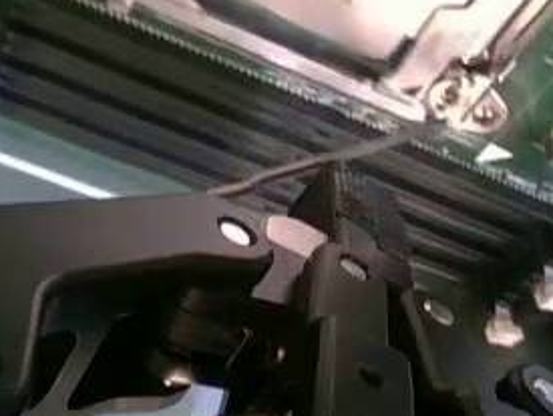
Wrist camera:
Query: Out of the spot at <433, 79> and the spot at <461, 264>, which is closer in?
Result: For the spot at <433, 79> versus the spot at <461, 264>, closer to the camera is the spot at <433, 79>.
Query: Give me the range from the camera to the spot at <3, 37>. (Unit: cm)
Result: The range from the camera to the spot at <3, 37> is 16.0cm.
Query: What's the depth of the spot at <373, 133> in this frame in cm?
Result: The scene depth at the spot at <373, 133> is 17.9cm.
Query: In this picture, how far from the camera is the spot at <525, 1> in cm?
Result: The distance between the lens and the spot at <525, 1> is 14.3cm.
Query: Length of the straight line joining the spot at <525, 1> and the spot at <3, 37> in cm?
Result: As the crow flies, the spot at <525, 1> to the spot at <3, 37> is 10.0cm.
